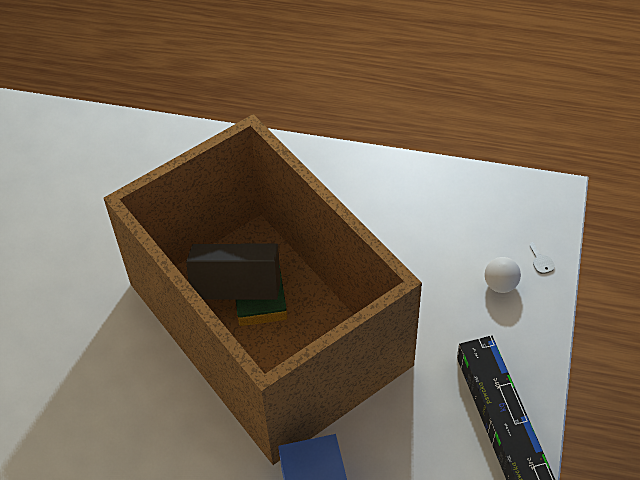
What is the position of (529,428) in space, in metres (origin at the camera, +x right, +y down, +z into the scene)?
(0.223, 0.201, 1.093)

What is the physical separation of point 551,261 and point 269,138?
380 millimetres

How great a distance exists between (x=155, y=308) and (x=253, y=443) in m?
0.202

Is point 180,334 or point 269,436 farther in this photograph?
point 180,334

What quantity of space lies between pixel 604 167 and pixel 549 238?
929 mm

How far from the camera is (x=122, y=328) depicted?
1.221 meters

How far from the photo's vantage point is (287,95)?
2294 mm

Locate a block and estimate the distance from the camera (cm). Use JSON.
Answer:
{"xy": [234, 271], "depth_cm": 116.9}

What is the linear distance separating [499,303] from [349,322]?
0.280 meters

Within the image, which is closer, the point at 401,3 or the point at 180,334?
the point at 180,334

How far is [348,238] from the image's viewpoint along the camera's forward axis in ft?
3.641

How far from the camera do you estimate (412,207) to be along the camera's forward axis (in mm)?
1317

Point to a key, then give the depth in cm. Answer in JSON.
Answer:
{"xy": [541, 261], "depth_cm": 125.8}

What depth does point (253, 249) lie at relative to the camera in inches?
46.58

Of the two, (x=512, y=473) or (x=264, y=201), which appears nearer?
(x=512, y=473)

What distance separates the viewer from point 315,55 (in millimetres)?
2368

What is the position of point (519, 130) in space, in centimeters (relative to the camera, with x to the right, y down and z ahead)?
(43.0, -23.6, 221.3)

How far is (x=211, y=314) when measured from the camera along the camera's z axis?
102.8 centimetres

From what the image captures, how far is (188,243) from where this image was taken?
125.5cm
